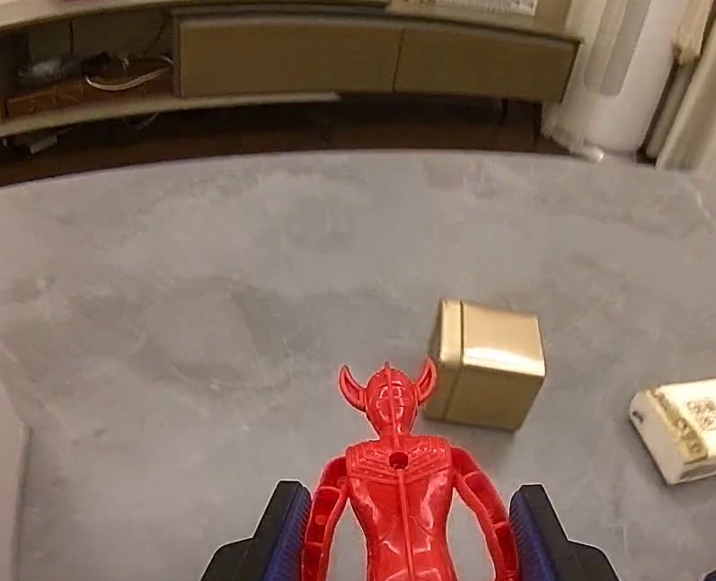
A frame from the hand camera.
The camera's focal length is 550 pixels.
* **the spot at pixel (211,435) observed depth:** 25.2 cm.
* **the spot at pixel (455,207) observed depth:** 44.1 cm.
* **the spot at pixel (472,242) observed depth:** 40.6 cm.
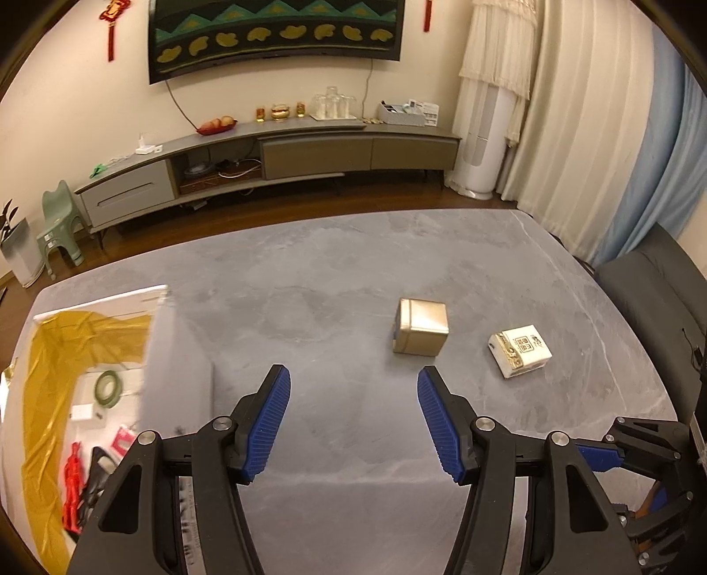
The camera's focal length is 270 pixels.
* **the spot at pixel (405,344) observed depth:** 28.2 cm.
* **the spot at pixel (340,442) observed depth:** 22.7 cm.
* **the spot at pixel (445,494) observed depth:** 19.2 cm.
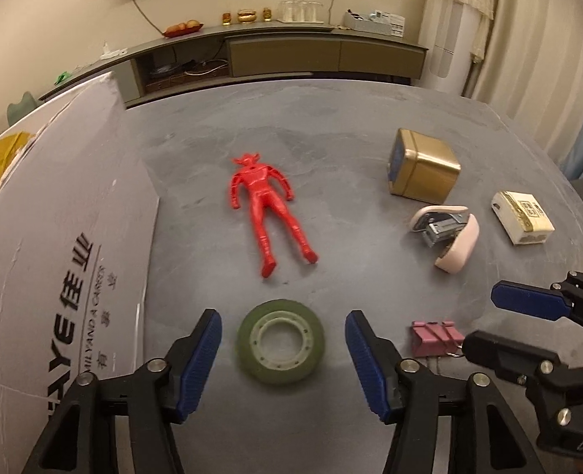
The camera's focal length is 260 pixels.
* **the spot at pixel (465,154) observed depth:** 27.3 cm.
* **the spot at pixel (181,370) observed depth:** 7.1 cm.
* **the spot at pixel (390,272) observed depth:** 16.9 cm.
